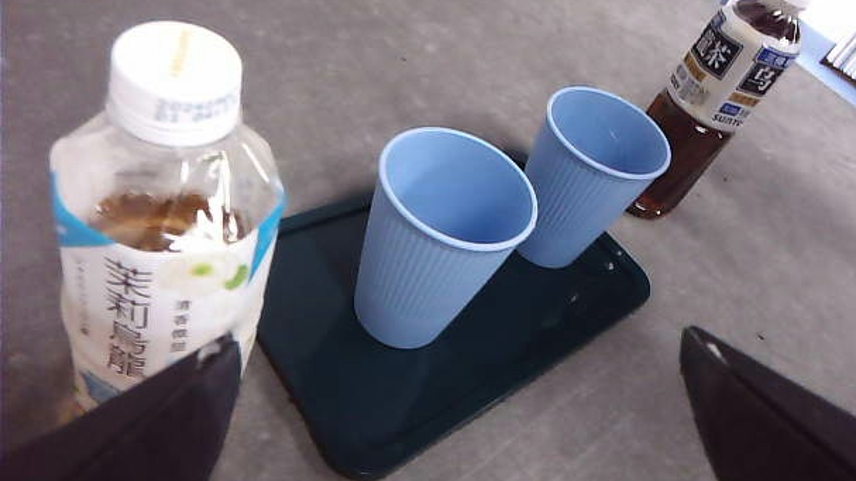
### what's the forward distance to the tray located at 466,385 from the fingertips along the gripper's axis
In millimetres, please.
~198mm

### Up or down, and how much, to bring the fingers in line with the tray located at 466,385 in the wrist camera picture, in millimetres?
158mm down

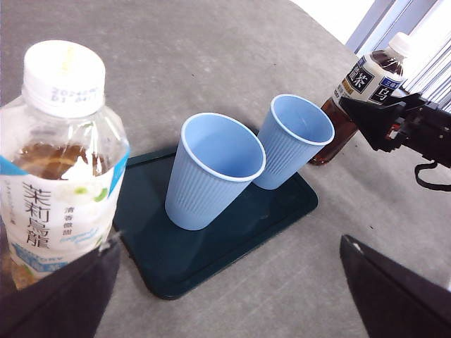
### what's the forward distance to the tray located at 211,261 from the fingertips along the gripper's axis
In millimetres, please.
~173mm

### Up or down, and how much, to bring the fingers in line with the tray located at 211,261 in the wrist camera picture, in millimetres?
135mm down

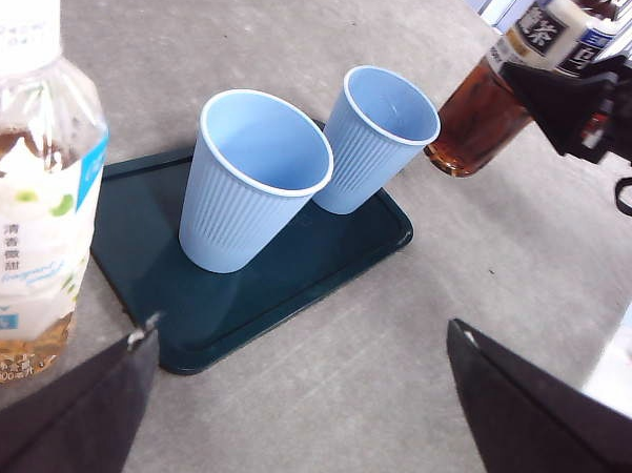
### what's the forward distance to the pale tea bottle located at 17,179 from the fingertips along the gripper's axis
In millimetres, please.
~31mm

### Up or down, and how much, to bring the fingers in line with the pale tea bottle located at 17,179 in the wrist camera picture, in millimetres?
33mm up

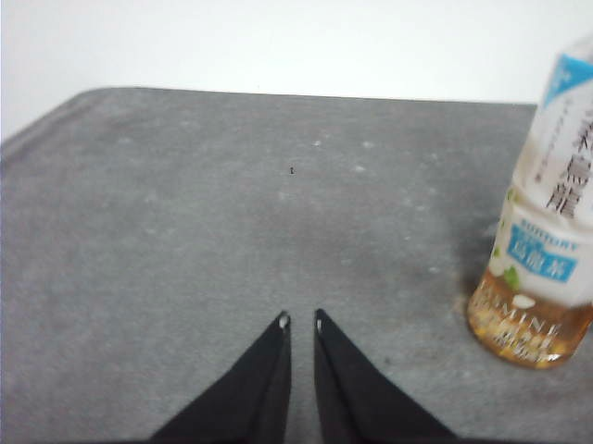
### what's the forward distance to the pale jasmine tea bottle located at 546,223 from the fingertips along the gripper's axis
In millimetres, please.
~87mm

